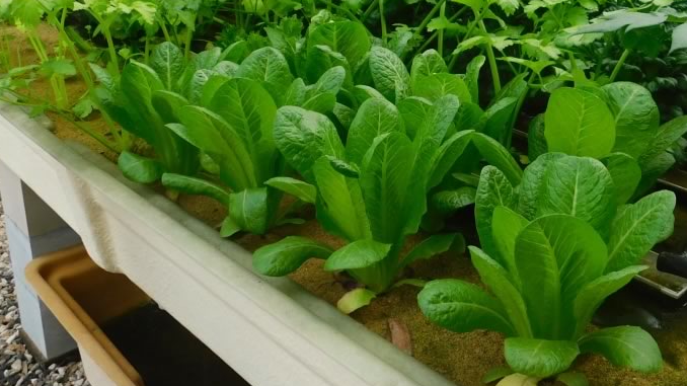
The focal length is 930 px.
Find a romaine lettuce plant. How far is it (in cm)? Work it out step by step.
Pixel: (370, 188)
Edge pixels: (278, 277), (424, 98)
Span in pixels = sqrt((424 - 278)**2 + (277 - 98)**2) = 231 px
Actual span ~ 28.2 cm
Distance from the camera = focal length * actual span / span in pixels = 930 * 28.2 / 231 = 113.5 cm
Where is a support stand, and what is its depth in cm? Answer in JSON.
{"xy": [25, 248], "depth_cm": 183.1}
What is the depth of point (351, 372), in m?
1.018
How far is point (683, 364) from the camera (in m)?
1.081
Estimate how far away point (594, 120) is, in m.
1.160
